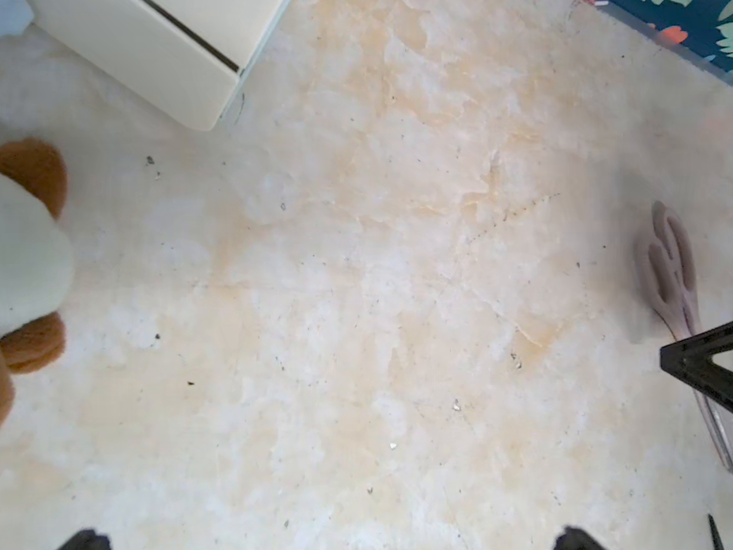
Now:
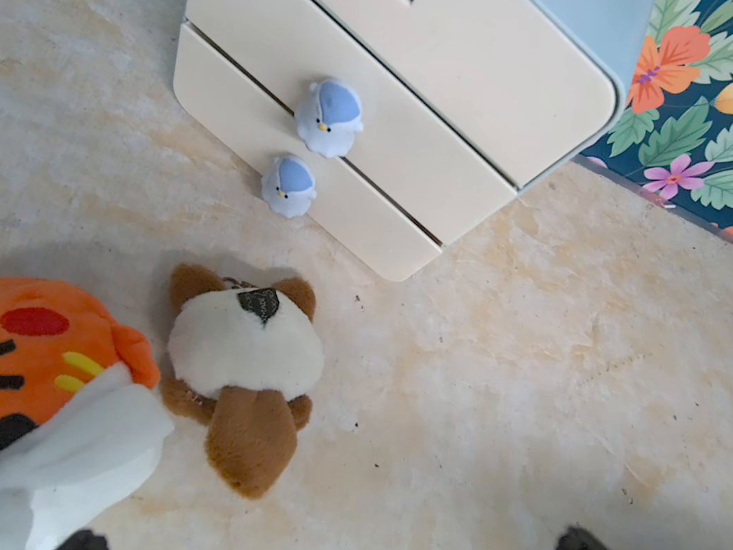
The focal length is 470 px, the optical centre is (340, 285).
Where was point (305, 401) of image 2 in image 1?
[48, 325]
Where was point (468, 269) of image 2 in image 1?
[323, 104]
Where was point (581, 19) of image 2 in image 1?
out of view
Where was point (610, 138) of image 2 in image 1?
out of view
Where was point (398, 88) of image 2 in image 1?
out of view
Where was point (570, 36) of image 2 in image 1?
out of view
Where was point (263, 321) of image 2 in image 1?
out of view
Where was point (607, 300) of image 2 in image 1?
[511, 132]
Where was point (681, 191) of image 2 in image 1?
out of view
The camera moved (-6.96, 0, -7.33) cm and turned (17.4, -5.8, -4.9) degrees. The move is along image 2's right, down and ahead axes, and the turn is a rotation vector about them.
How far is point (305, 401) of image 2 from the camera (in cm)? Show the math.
In image 1: (48, 325)
Lens distortion: small, but non-square pixels can throw off triangulation
Depth by eye: about 23.2 cm
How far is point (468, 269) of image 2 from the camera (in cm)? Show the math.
In image 1: (323, 104)
Lens distortion: small, but non-square pixels can throw off triangulation
Depth by eye: about 33.4 cm
